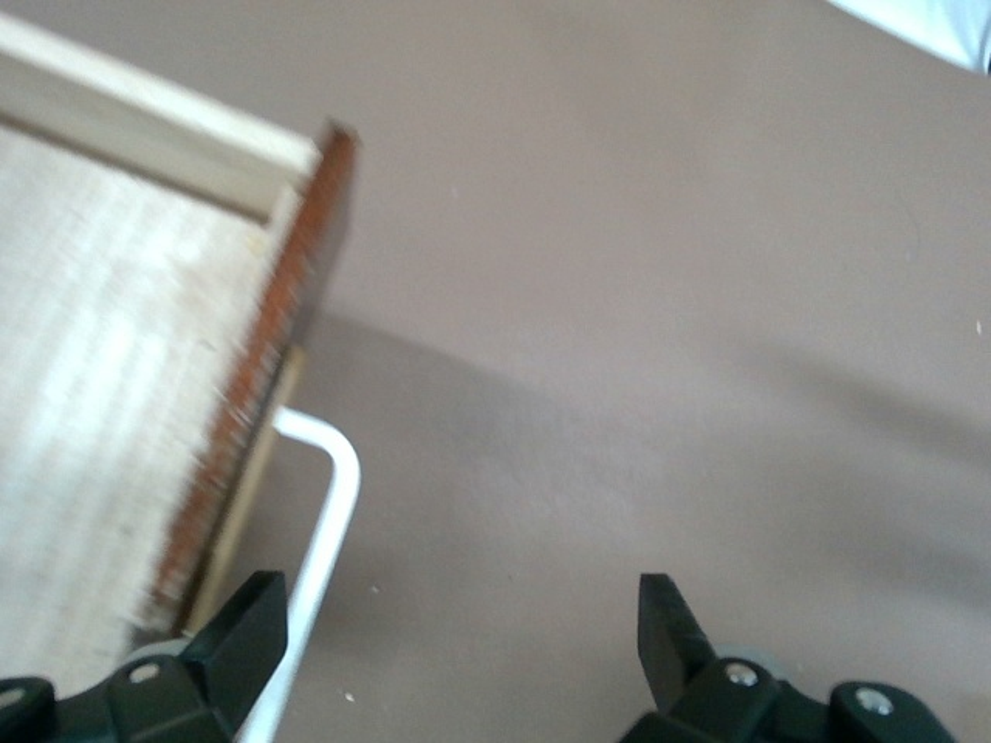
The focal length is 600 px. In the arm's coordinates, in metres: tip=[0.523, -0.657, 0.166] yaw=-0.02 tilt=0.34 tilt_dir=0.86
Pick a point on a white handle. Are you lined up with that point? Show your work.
White handle: at (325, 510)
Spot straight below the gripper: (414, 544)
Error right in the image: about -0.048 m
Error up in the image: about 0.020 m
Image right, in the arm's axes = (cos(yaw), sin(yaw)) = (cos(-0.02), sin(-0.02)) = (1.000, -0.020)
Image up, in the arm's axes = (-sin(yaw), cos(yaw)) = (0.020, 1.000)
Move = error right * image right + error up * image up = -0.048 * (1.000, -0.020) + 0.020 * (0.020, 1.000) = (-0.048, 0.021) m
New position = tip + move = (0.523, -0.657) + (-0.048, 0.021) = (0.475, -0.636) m
Distance to move = sqrt((-0.048)^2 + 0.021^2) = 0.052 m
Lined up (within 0.02 m)? 0.052 >= 0.02, so no
